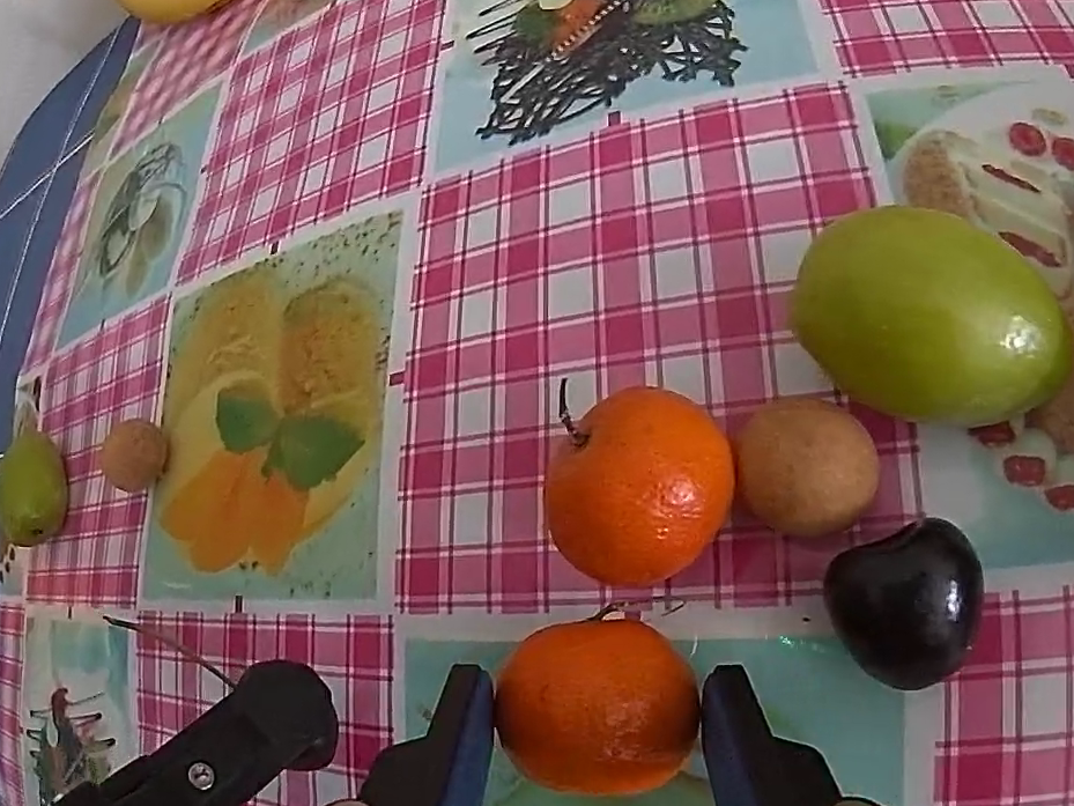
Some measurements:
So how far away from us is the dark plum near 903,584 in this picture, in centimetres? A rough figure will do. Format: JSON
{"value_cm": 11}
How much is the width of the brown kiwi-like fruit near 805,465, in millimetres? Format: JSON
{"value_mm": 26}
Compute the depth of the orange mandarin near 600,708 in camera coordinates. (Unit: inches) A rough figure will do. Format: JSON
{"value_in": 4}
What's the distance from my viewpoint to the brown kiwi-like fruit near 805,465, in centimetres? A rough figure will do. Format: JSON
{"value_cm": 12}
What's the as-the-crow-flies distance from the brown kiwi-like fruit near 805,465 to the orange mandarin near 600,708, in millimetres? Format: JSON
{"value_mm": 54}
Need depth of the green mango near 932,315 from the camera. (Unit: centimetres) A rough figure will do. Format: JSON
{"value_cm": 10}
